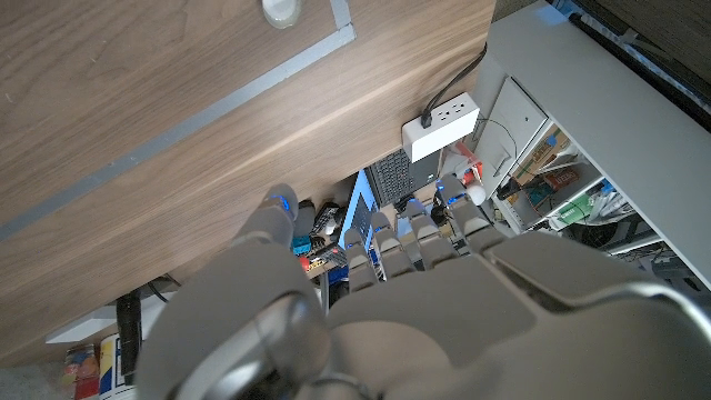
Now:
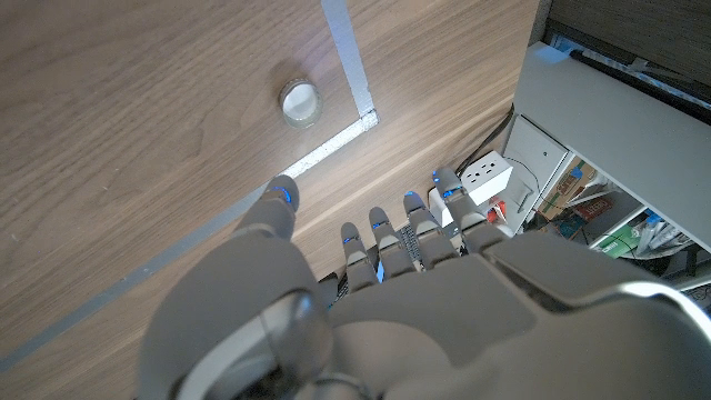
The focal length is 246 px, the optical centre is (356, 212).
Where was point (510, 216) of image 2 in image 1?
[486, 178]
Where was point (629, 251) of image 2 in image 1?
[582, 218]
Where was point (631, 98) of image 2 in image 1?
[615, 71]
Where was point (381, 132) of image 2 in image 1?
[358, 50]
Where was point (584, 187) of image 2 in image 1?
[556, 155]
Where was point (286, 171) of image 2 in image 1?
[266, 76]
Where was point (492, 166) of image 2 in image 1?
[462, 106]
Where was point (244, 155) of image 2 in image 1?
[226, 49]
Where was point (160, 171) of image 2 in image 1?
[145, 52]
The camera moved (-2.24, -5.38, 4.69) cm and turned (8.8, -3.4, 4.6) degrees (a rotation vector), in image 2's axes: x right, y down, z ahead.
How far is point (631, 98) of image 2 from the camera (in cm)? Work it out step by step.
Same point in image 1: (615, 71)
Lens distortion: small, but non-square pixels can throw off triangulation
Estimated depth ≈ 120.7 cm
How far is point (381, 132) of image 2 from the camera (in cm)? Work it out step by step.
Same point in image 1: (358, 50)
Lens distortion: small, but non-square pixels can throw off triangulation
Estimated depth ≈ 30.2 cm
